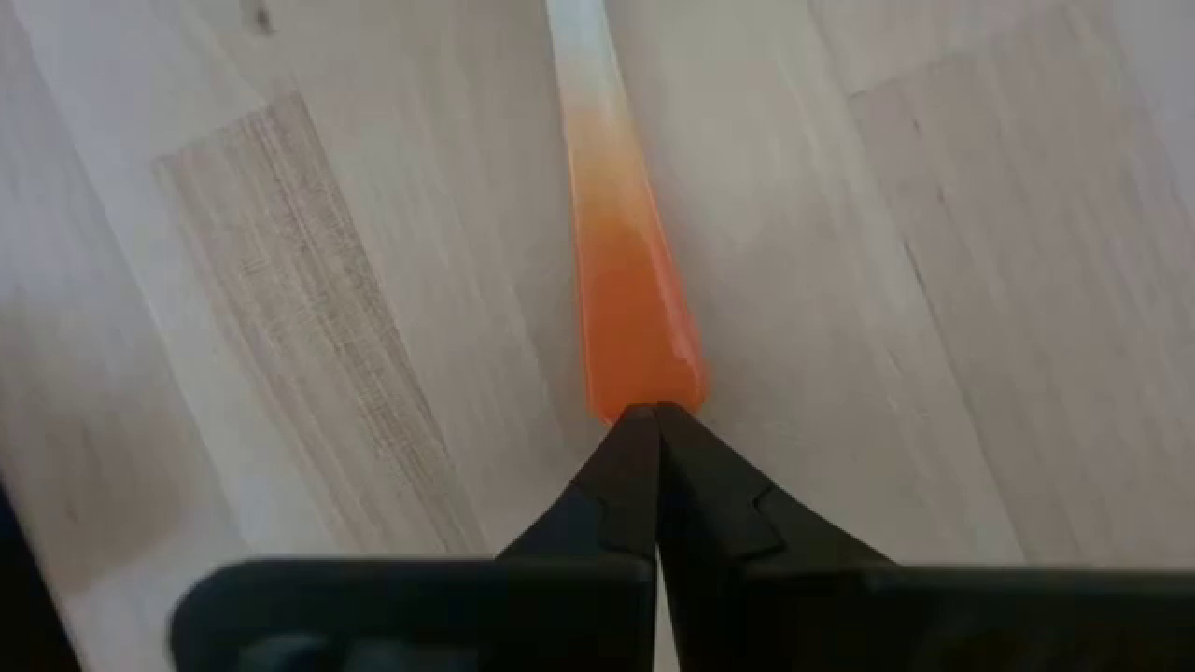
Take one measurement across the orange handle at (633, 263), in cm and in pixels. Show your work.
True size: about 5.8 cm
Edge pixels: (611, 41), (647, 401)
Apparent size = sqrt((647 - 611)^2 + (401 - 41)^2) = 362 px
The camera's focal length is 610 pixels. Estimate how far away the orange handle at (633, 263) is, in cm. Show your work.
Depth = focal length * true size / apparent size = 610 * 5.8 / 362 = 9.8 cm
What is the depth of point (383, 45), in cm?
10.0
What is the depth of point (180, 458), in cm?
11.0
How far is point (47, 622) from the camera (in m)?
0.120
